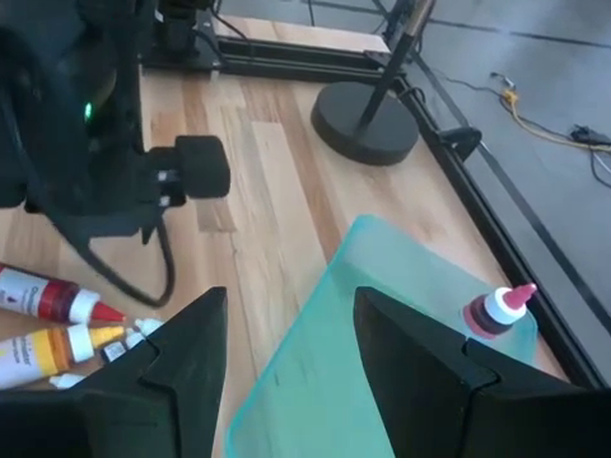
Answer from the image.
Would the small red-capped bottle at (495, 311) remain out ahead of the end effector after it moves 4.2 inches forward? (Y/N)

Y.

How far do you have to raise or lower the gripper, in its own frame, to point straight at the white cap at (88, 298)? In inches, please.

Move the gripper 4.3 inches down.

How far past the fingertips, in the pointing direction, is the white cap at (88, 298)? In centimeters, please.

19.3 centimeters from the fingertips.

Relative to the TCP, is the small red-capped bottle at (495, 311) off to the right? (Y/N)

Y.

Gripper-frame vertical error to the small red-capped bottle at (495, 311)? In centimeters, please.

Shift 12.2 centimeters down.

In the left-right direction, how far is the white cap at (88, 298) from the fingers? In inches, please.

I'd say 5.6 inches left.

